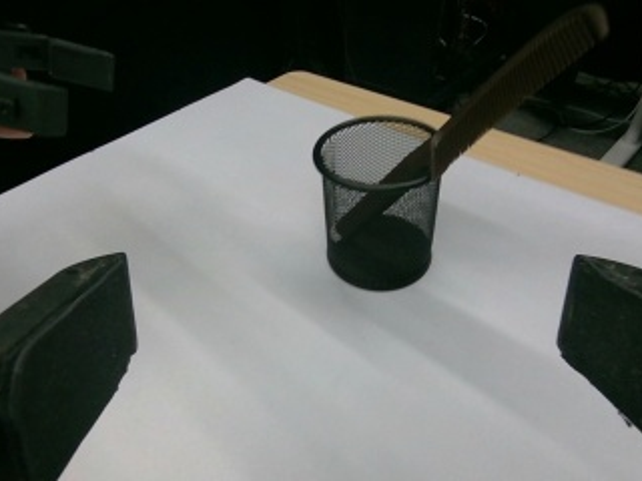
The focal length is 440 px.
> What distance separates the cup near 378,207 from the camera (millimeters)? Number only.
272
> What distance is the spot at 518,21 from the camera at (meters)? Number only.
1.761
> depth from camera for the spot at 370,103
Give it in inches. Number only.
23.1
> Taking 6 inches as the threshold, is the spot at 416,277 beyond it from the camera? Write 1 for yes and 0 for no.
1
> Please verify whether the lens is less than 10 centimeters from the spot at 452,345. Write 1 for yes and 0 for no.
0
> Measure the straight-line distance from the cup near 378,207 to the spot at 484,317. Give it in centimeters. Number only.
11.2
